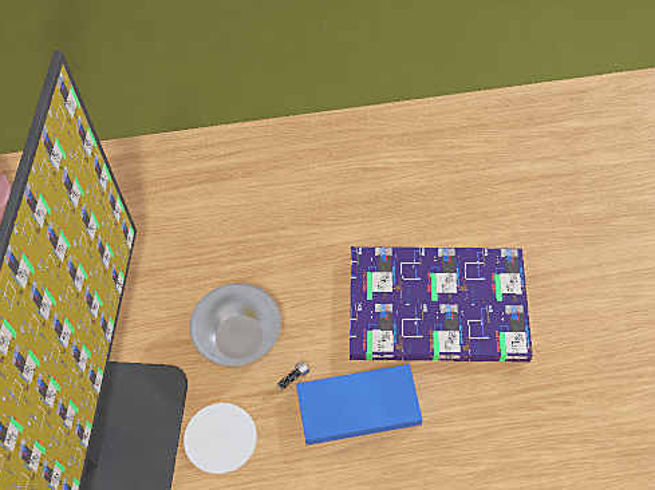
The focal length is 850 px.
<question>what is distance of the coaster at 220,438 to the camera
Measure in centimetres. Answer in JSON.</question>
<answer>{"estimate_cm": 103.9}</answer>
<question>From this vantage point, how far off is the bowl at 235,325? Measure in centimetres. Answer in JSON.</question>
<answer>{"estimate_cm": 111.7}</answer>
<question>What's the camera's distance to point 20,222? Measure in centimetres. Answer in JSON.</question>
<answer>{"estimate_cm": 74.9}</answer>
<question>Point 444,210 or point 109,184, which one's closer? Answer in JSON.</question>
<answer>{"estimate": "point 109,184"}</answer>
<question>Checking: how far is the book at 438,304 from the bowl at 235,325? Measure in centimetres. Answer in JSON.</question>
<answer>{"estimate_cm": 26.8}</answer>
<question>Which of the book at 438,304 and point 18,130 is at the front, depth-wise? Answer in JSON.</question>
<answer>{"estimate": "book at 438,304"}</answer>
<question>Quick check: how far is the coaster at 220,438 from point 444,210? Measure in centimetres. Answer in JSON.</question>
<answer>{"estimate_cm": 44.4}</answer>
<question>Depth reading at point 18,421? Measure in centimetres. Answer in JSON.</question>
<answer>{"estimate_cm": 76.0}</answer>
